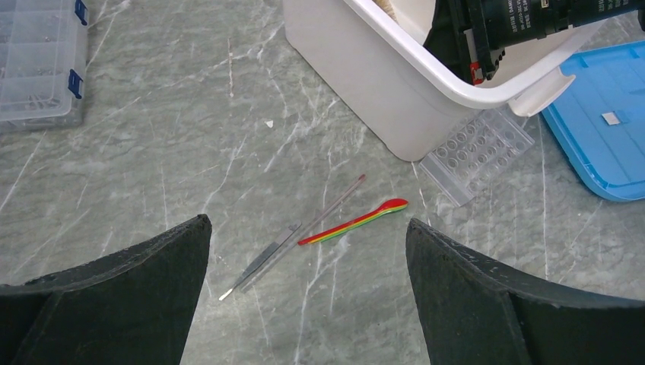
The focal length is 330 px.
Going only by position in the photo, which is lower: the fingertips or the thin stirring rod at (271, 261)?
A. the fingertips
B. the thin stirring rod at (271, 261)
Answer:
B.
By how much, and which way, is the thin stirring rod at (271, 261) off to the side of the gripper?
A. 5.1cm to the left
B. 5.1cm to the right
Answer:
A.
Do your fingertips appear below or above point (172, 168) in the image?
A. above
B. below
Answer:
B.
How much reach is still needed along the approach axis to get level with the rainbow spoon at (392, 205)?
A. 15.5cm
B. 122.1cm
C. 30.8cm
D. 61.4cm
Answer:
A.
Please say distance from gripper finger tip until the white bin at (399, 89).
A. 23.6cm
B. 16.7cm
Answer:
A.
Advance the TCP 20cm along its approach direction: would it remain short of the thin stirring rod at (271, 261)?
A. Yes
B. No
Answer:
B.
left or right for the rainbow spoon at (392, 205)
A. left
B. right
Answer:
B.
